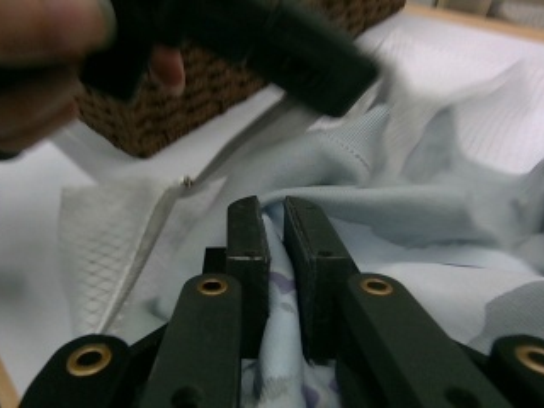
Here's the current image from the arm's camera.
Need depth of the surface at x=351, y=75 from the camera. about 0.114 metres
What's the z-distance of the surface at x=427, y=82 from the camera? about 0.326 metres
Which is more close to camera, the surface at x=459, y=150 or the surface at x=310, y=79? the surface at x=310, y=79
Which has the lower depth value, the surface at x=402, y=121 or the surface at x=308, y=75? the surface at x=308, y=75
